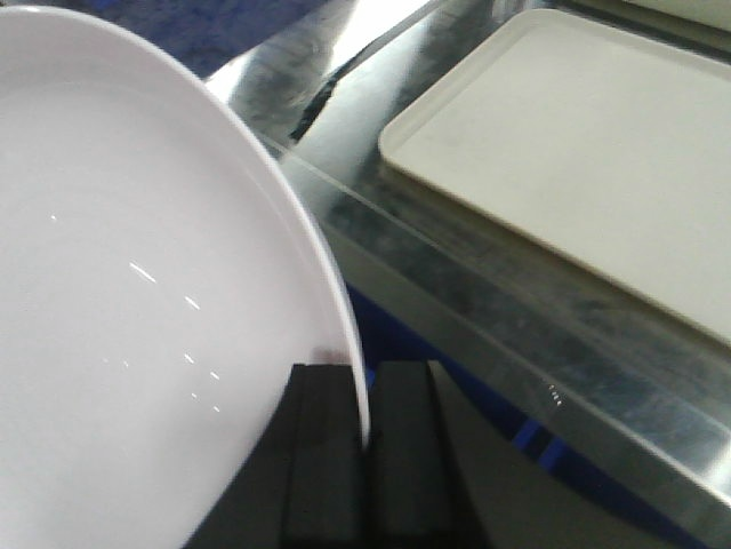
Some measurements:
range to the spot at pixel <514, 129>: 466 mm
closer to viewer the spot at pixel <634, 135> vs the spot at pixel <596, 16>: the spot at pixel <634, 135>
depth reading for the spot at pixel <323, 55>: 554 mm
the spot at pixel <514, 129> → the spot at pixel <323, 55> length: 207 mm
